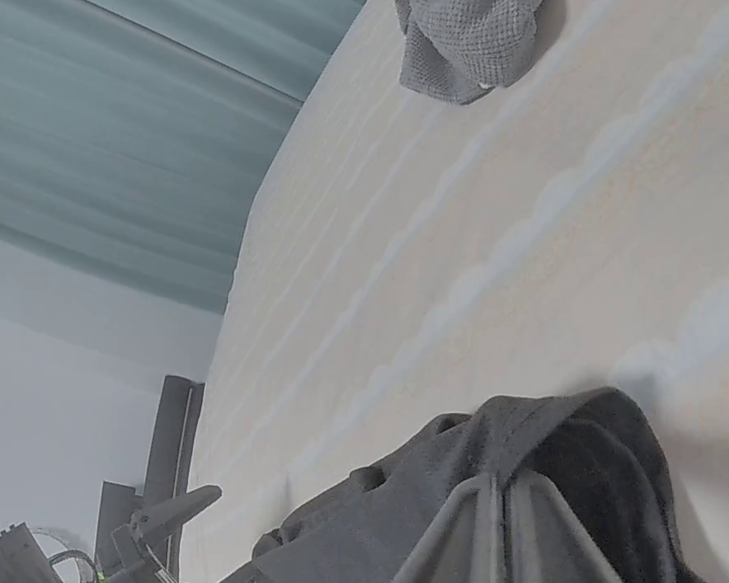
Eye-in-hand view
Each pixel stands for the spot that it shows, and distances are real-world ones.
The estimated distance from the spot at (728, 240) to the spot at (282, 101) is 164.1cm.
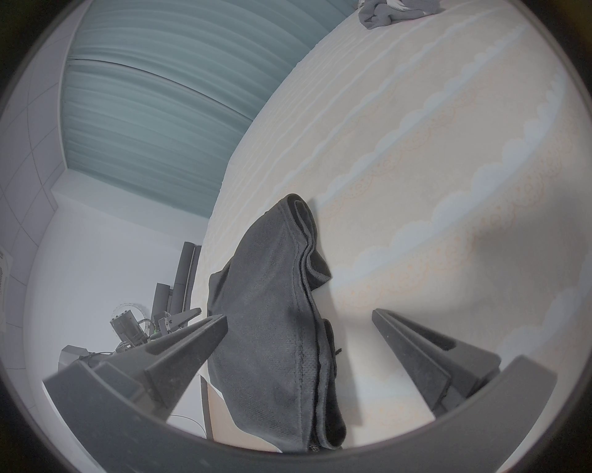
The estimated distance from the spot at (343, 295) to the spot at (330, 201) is 7.9cm.
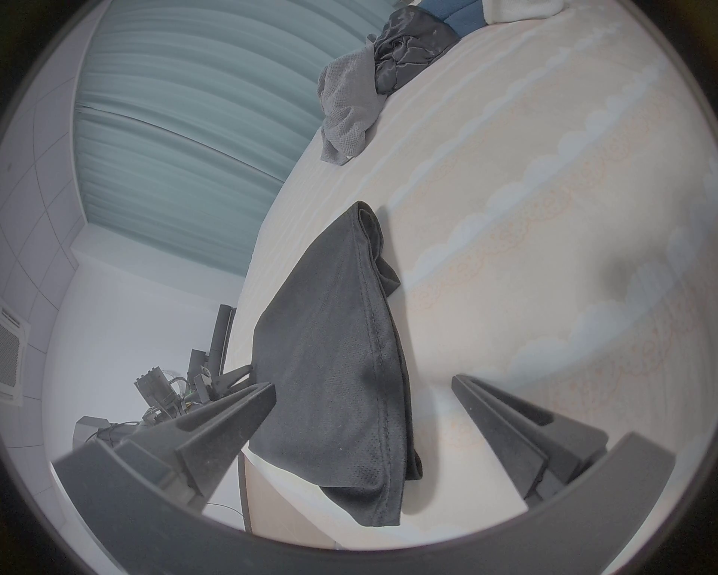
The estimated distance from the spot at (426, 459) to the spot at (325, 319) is 12.5cm.
